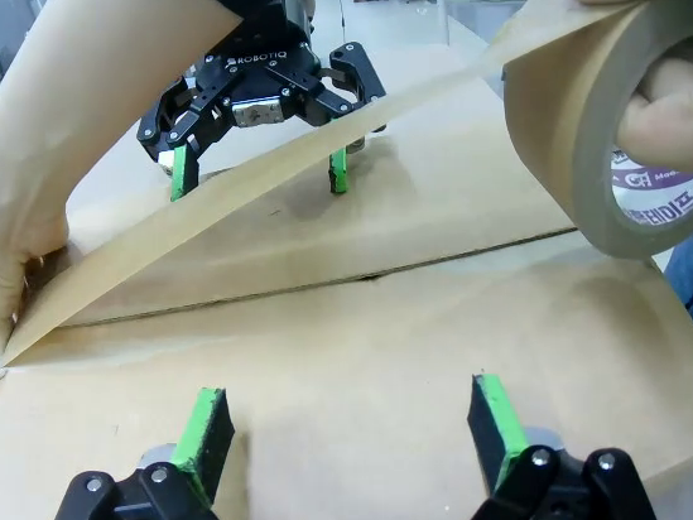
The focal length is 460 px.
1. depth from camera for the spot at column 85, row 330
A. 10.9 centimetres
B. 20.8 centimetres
B
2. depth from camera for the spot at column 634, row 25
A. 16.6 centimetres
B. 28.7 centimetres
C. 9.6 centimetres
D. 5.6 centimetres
C
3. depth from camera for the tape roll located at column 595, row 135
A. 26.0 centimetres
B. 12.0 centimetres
B
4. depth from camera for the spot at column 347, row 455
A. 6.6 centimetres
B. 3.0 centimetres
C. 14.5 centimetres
C
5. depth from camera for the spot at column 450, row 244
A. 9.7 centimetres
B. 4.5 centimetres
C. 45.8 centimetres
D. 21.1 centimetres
D
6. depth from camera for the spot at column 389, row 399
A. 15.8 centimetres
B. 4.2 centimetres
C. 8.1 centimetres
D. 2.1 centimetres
A
